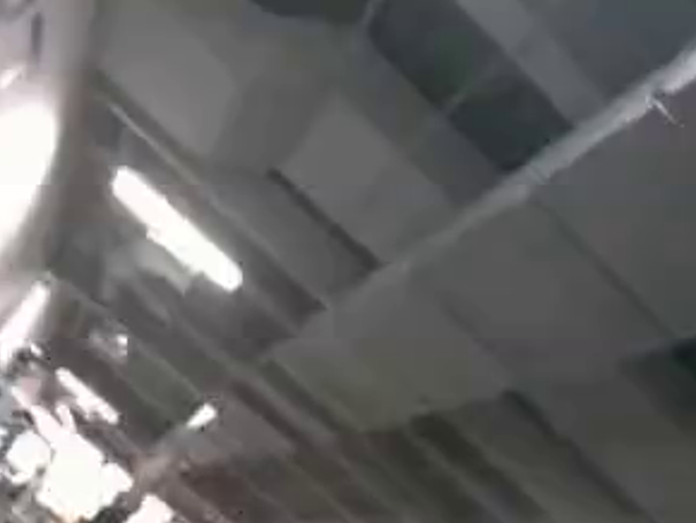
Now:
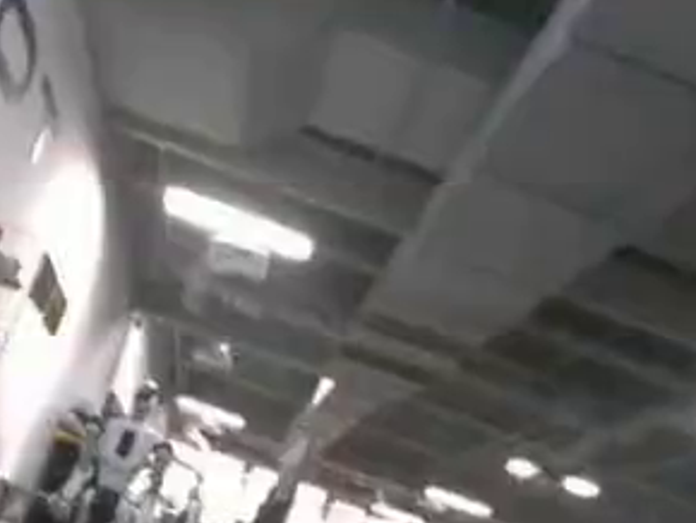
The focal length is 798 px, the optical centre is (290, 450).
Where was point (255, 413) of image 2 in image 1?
[129, 414]
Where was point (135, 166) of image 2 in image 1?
[98, 136]
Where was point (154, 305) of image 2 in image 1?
[68, 274]
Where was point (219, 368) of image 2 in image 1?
[111, 357]
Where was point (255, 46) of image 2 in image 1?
[255, 76]
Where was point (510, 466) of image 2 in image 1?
out of view
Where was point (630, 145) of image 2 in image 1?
[549, 307]
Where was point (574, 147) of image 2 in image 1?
[502, 289]
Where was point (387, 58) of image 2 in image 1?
[370, 141]
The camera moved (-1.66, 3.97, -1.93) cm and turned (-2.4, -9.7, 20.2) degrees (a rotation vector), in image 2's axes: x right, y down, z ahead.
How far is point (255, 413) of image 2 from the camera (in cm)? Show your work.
In image 1: (129, 414)
Lens distortion: small
Without the rotation = (129, 414) rotated by (2.4, 9.7, -20.2) degrees = (255, 416)
Disparity in y = 416 − 413 = 3 px, too small to triangulate
Depth ≈ 949.5 cm
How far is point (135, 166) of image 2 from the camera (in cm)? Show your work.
In image 1: (98, 136)
Lens distortion: small
Without the rotation = (98, 136) rotated by (2.4, 9.7, -20.2) degrees = (133, 171)
Disparity in y = 171 − 166 = 5 px, too small to triangulate
Depth ≈ 649.9 cm
